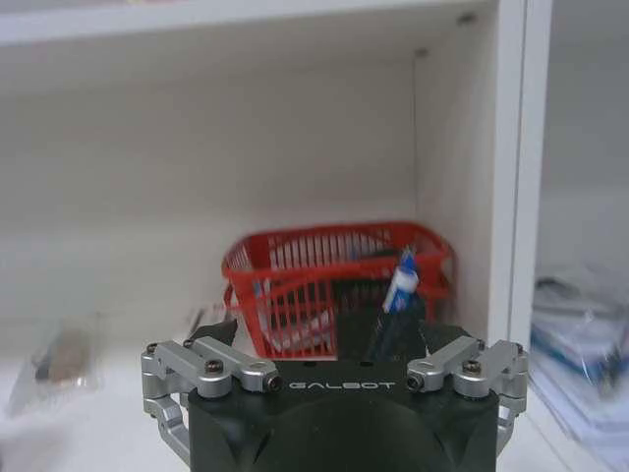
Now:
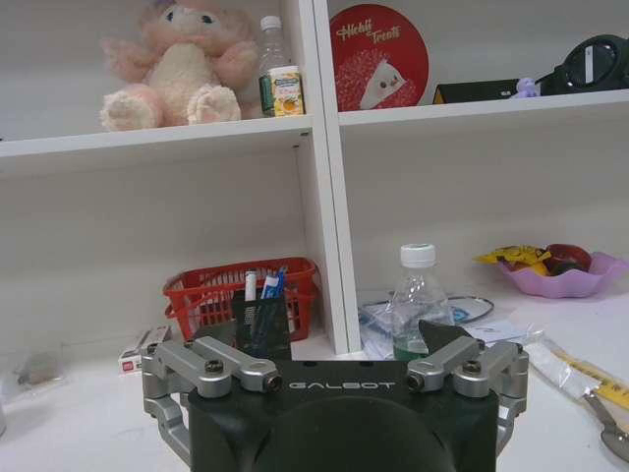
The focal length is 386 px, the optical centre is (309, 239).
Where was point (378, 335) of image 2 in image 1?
[560, 368]
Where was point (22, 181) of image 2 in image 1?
[36, 102]
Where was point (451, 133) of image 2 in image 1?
out of view
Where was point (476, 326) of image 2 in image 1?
out of view
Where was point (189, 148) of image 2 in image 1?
[263, 46]
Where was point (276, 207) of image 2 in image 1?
[380, 148]
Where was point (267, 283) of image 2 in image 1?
[398, 285]
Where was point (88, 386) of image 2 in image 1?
[121, 400]
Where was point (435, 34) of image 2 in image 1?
out of view
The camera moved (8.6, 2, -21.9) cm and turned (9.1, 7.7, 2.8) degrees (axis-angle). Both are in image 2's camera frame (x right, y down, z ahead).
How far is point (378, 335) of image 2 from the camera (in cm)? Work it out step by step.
In image 1: (560, 368)
Lens distortion: small
With the camera's turn undone = (560, 368) rotated by (-9.1, -7.7, -2.8) degrees = (512, 416)
Disparity in x = 512 − 378 = 134 px
Pixels from centre = 512 − 309 = 203 px
Depth = (focal length × move right − pixels from centre × move ahead) ÷ disparity = (386 × 8.6 − 203 × (-21.9)) ÷ 134 = (3319.6 − (-4445.7)) ÷ 134 = 7765.3 ÷ 134 = 58.0 cm
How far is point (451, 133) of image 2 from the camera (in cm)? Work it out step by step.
In image 1: out of view, so can't triangulate
Estimated depth ≈ 74.7 cm
